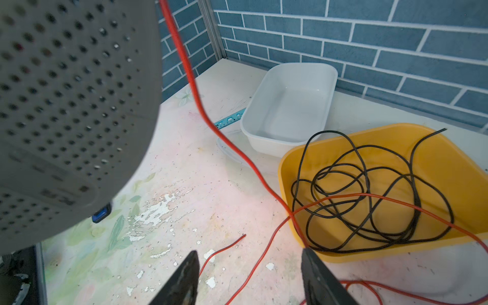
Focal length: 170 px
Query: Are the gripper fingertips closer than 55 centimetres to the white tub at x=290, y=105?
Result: Yes
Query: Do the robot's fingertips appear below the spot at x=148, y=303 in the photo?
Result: No
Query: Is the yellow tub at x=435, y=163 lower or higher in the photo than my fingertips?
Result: Higher
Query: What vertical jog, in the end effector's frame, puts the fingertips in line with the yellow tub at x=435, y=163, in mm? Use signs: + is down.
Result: 32
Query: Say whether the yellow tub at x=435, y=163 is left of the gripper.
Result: No
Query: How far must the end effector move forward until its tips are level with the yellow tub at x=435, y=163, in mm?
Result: 162
